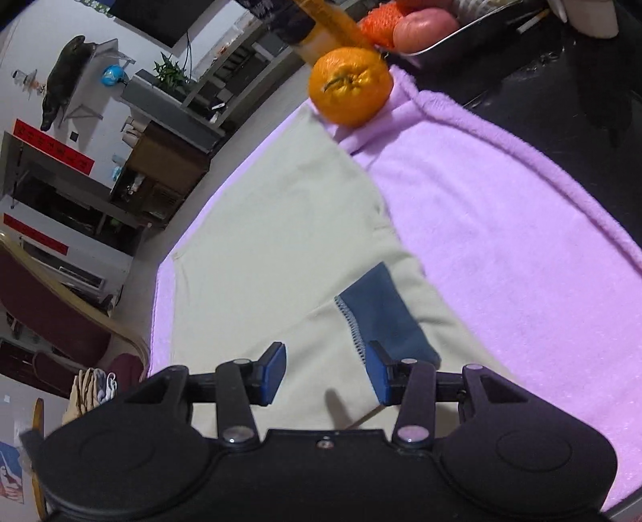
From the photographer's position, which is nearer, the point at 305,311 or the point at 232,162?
the point at 305,311

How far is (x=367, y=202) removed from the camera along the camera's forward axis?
26.1 cm

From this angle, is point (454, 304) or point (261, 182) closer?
point (454, 304)

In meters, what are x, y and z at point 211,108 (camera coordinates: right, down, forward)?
(-0.890, -1.301, 1.906)

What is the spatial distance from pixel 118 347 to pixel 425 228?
2.410 ft

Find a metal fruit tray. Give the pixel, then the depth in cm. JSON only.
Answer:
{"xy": [437, 44], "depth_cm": 22.8}

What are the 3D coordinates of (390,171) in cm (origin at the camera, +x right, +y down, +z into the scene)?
(5.9, -9.9, 26.3)

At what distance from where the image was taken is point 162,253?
218.8 centimetres

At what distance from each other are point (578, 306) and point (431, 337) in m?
0.097

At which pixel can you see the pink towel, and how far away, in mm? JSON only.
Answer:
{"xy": [502, 225], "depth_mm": 176}

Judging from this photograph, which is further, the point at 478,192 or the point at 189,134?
the point at 189,134

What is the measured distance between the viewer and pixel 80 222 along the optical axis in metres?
2.855

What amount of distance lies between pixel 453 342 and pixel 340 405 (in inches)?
3.71

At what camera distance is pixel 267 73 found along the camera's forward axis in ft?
5.598

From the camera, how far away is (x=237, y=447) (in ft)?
0.170

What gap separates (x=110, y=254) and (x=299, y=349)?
389.2cm

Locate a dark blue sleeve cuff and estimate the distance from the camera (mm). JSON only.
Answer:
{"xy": [381, 313], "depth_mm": 204}

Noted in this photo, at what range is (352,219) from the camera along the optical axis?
0.267 metres

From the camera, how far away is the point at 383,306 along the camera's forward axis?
0.205m

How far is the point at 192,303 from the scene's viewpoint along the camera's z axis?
443 mm
